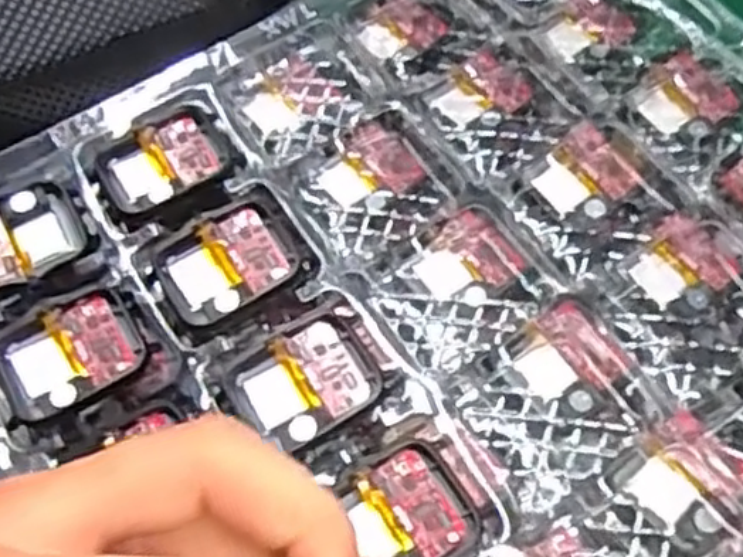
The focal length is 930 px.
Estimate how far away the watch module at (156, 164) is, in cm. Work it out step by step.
Edge pixels: (104, 193), (221, 134)
Actual span ≈ 4.6 cm
Apparent span = √((221 - 104)² + (193 - 134)²) = 131 px
Depth = focal length × actual span / apparent span = 930 × 4.6 / 131 = 32.7 cm
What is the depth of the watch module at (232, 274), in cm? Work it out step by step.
Edge pixels: (165, 301), (291, 228)
Actual span ≈ 4.8 cm
Apparent span = √((291 - 165)² + (301 - 228)²) = 146 px
Depth = focal length × actual span / apparent span = 930 × 4.8 / 146 = 30.6 cm
